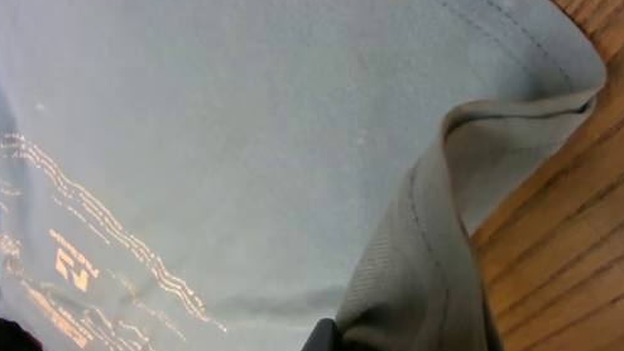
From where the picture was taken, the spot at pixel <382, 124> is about 14.0 cm away.
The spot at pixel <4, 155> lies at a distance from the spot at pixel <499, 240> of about 34.9 cm.
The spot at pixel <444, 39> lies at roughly 11.7 cm from the camera.
